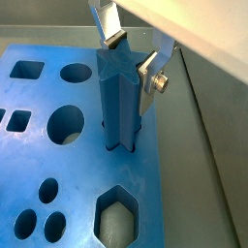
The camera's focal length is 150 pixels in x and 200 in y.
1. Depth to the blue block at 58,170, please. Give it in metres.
It's 0.150 m away.
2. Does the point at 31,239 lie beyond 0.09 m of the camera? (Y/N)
Y
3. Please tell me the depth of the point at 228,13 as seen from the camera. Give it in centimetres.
6.1 cm, roughly.
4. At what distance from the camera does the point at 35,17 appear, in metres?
Close to 0.346 m.
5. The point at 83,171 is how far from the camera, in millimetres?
Close to 150 mm.
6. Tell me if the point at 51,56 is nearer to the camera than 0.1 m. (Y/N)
N
